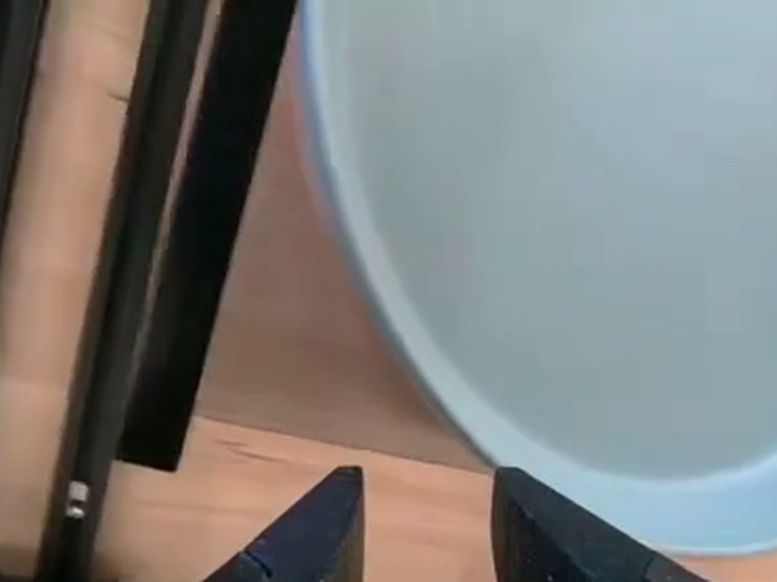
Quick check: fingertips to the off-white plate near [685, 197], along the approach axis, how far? ~3.0 inches.
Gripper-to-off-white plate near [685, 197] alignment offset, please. Right by 2.6 inches / up by 1.6 inches.
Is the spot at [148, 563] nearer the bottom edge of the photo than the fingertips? Yes.
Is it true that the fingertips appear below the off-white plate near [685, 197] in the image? Yes.
